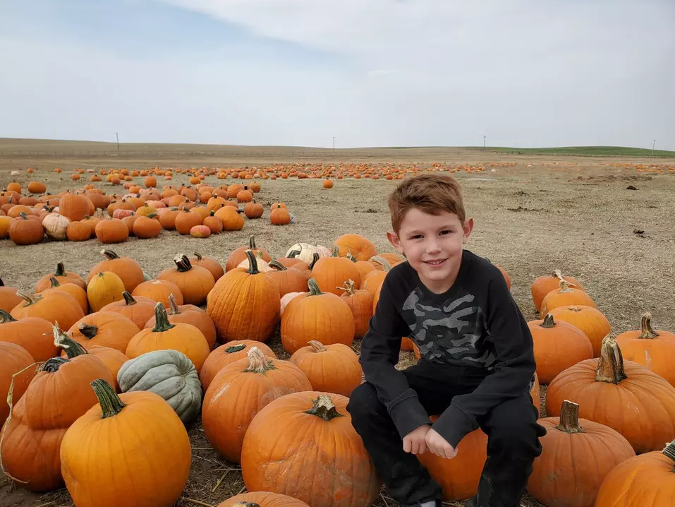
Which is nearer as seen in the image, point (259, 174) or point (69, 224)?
point (69, 224)

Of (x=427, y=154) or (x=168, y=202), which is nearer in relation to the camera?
(x=168, y=202)

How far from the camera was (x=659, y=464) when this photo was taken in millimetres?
1882

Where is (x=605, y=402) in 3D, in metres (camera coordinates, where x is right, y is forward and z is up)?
(1.47, 2.55, -0.82)

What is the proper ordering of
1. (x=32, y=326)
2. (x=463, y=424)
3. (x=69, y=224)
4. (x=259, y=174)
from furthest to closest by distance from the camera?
(x=259, y=174)
(x=69, y=224)
(x=32, y=326)
(x=463, y=424)

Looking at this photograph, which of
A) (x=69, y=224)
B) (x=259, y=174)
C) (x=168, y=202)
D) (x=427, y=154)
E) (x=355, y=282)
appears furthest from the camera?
(x=427, y=154)

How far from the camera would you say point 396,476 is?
2153mm

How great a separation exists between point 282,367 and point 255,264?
1401 mm

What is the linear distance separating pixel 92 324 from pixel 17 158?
129 feet

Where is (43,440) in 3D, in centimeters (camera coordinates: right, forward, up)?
(-149, 235, -95)

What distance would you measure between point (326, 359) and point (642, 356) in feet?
6.83

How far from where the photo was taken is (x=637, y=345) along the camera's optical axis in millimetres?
3121

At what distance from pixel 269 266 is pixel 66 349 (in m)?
2.36

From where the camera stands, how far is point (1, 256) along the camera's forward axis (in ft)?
22.3

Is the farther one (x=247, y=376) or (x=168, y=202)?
(x=168, y=202)

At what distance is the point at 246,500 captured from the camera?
1.68m

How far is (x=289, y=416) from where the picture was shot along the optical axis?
2.21 m

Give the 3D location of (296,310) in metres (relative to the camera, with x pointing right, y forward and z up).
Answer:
(-0.33, 3.76, -0.46)

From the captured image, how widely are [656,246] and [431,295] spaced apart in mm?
6606

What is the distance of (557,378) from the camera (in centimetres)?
285

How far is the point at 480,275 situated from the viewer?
2151 millimetres

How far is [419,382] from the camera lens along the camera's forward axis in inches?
91.6

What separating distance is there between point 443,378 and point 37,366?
2480 millimetres
